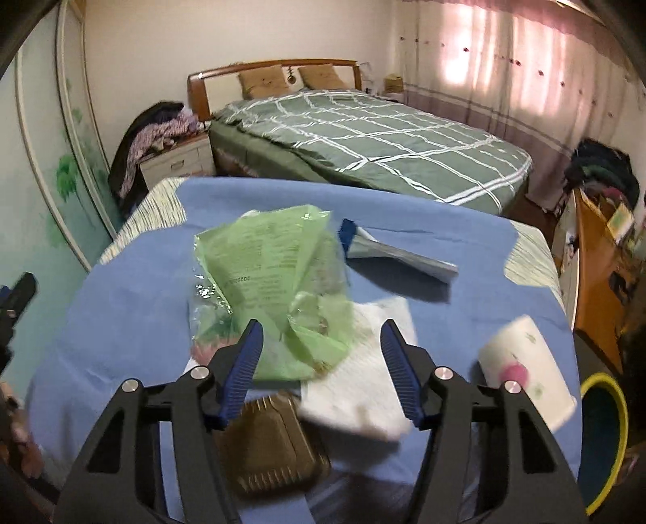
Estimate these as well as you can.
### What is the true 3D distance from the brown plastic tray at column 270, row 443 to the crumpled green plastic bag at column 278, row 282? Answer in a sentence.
As the crow flies, the brown plastic tray at column 270, row 443 to the crumpled green plastic bag at column 278, row 282 is 10.9 cm.

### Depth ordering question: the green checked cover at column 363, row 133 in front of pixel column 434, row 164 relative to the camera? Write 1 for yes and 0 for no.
0

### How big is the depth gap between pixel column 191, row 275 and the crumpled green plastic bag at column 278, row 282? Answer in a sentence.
Pixel column 191, row 275 is more remote from the camera than the crumpled green plastic bag at column 278, row 282 by 6.2 cm.

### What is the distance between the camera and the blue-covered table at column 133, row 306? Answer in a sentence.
The blue-covered table at column 133, row 306 has a depth from the camera of 20.7 cm.

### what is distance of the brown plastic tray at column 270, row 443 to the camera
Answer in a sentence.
The camera sees the brown plastic tray at column 270, row 443 at a depth of 11.0 cm.

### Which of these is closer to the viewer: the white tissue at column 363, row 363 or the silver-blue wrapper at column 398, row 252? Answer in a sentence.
Of the white tissue at column 363, row 363 and the silver-blue wrapper at column 398, row 252, the camera is closer to the white tissue.

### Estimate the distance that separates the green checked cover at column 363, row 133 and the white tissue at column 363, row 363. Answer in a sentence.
The distance from the green checked cover at column 363, row 133 to the white tissue at column 363, row 363 is 130.4 cm.

